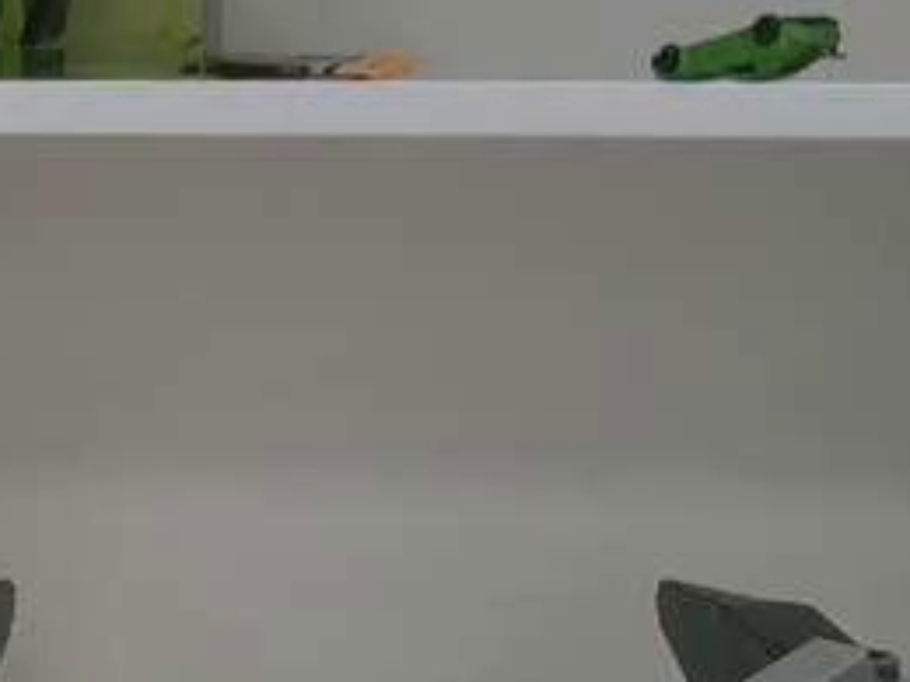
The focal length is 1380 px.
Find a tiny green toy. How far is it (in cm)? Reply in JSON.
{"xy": [771, 47], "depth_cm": 57.8}
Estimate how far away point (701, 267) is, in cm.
70.8
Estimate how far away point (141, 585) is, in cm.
74.9
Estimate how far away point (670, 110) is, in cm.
45.6
